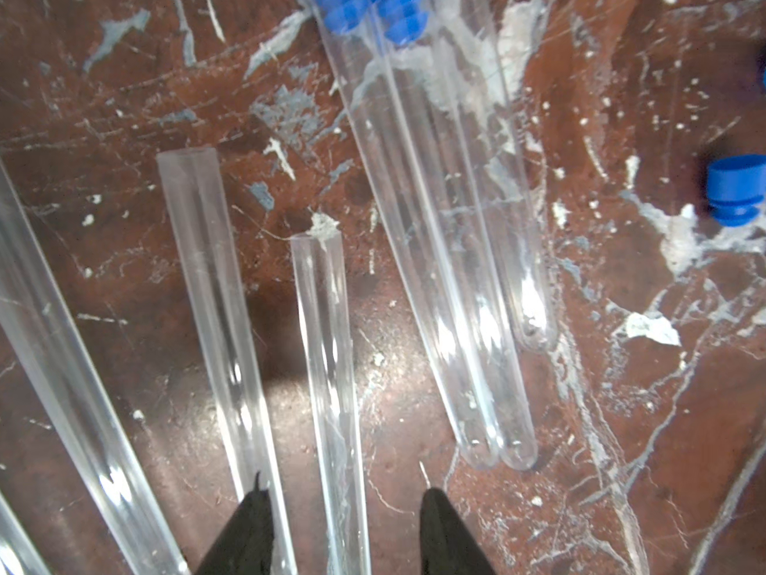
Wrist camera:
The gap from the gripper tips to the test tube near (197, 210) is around 0.087 m.
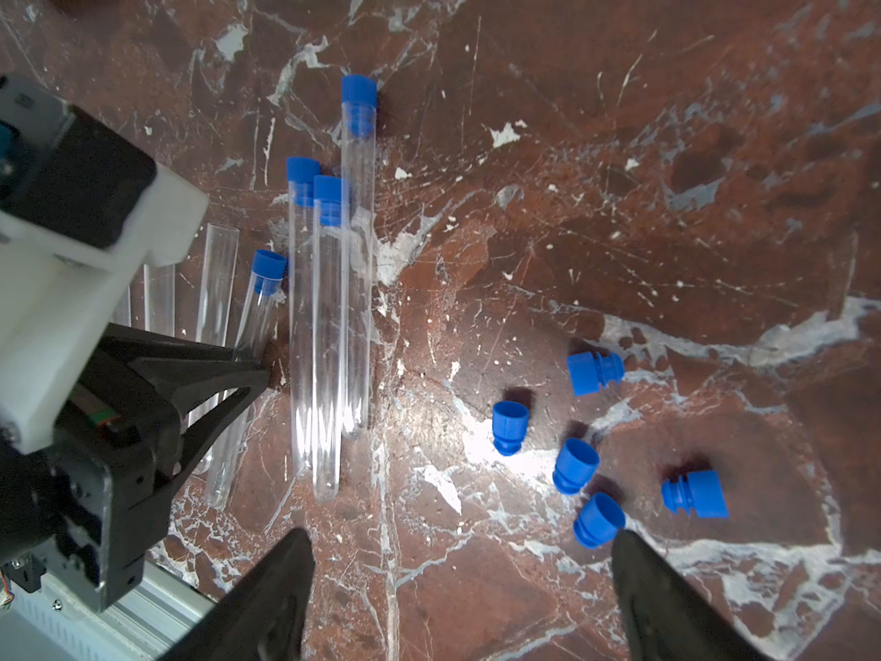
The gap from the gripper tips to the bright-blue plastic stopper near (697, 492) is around 0.100 m.
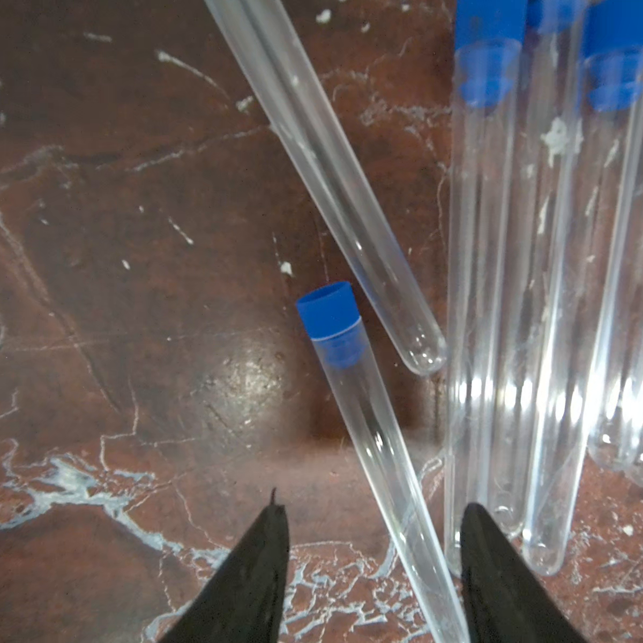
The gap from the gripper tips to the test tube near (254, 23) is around 0.121 m.
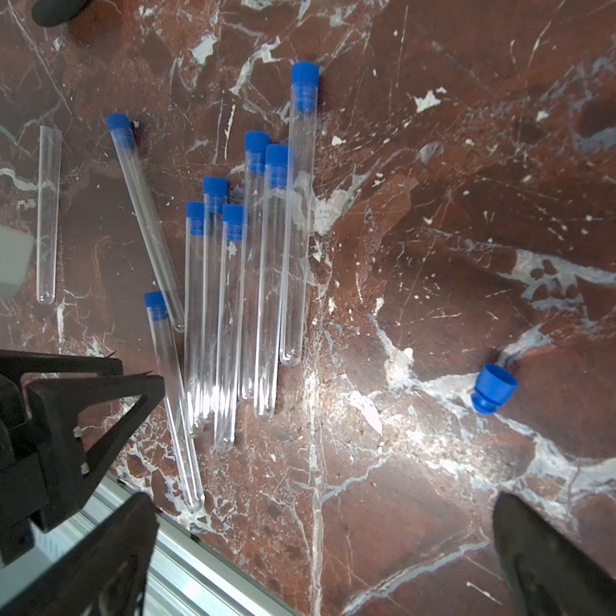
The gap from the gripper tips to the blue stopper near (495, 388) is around 0.102 m.
